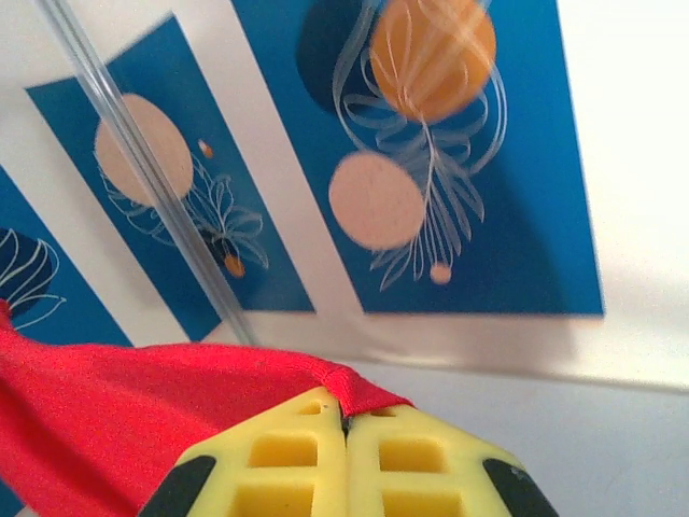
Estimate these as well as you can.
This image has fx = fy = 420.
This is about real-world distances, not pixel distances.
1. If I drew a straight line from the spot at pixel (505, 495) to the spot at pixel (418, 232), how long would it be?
63.6 cm
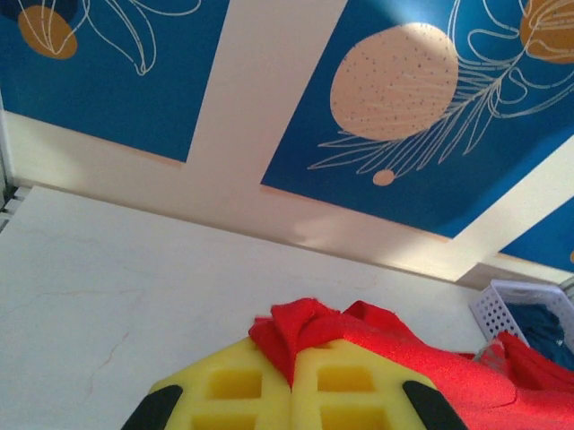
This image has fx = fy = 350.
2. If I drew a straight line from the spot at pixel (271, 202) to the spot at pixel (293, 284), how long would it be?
15.4 cm
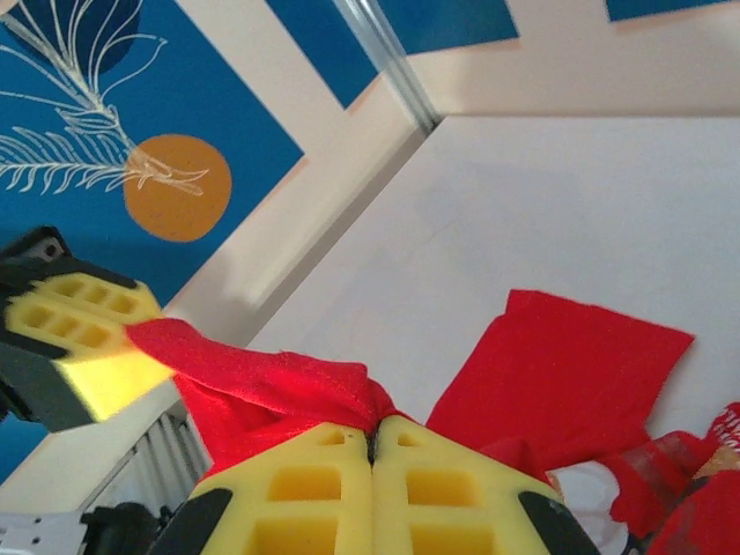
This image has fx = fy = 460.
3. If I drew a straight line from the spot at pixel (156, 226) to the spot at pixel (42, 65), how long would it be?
24.0 cm
